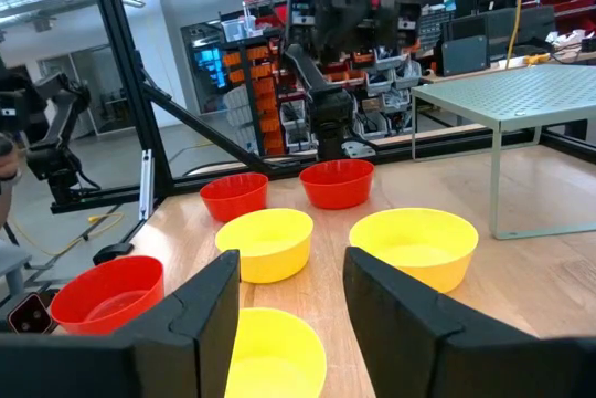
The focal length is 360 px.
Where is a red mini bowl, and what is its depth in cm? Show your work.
Position in the image: (347, 187)
Opposite edges: (302, 184), (370, 184)
Size in pixels = 370 - 302 = 68 px
Real size ≈ 10.1 cm
Distance from the camera = focal length · real size / size in pixels = 360 · 10.1 / 68 = 53.5 cm
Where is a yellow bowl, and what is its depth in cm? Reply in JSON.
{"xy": [423, 239], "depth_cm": 40.4}
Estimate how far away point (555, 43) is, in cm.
211.7
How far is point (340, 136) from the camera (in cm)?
69.9
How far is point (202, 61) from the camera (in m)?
4.591
